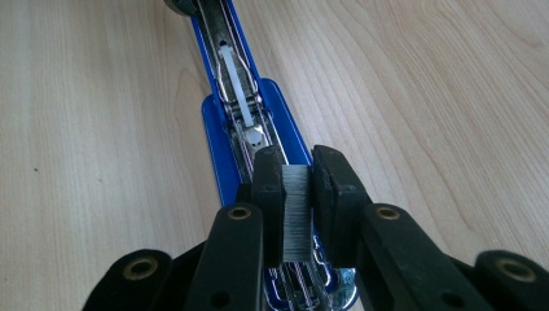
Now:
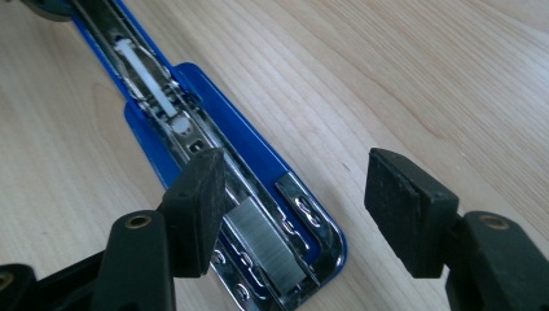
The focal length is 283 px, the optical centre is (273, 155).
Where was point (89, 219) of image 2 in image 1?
[140, 183]
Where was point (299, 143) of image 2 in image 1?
hidden
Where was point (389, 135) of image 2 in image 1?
[425, 210]
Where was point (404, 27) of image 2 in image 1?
[473, 117]
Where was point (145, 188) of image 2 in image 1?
[195, 174]
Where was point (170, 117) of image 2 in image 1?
[246, 126]
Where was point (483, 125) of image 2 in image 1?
[518, 234]
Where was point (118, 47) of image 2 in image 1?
[221, 51]
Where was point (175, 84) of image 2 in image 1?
[259, 99]
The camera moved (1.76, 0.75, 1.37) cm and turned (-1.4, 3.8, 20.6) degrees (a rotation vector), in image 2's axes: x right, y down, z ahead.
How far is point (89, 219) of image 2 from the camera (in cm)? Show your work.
In image 1: (140, 183)
Lens distortion: small
With the camera's turn undone = (140, 183) rotated by (1.4, -3.8, -20.6) degrees = (135, 227)
Disparity in x = 135 - 89 = 46 px
Pixels from centre = 135 - 273 = -138 px
Depth = (focal length * move right - pixels from centre * move ahead) / disparity = (283 * 1.76 - (-138) * 1.37) / 46 = (498.08 - (-189.06)) / 46 = 687.14 / 46 = 14.9 cm
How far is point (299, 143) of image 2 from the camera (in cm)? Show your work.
In image 1: hidden, so can't triangulate
Depth ≈ 14.8 cm
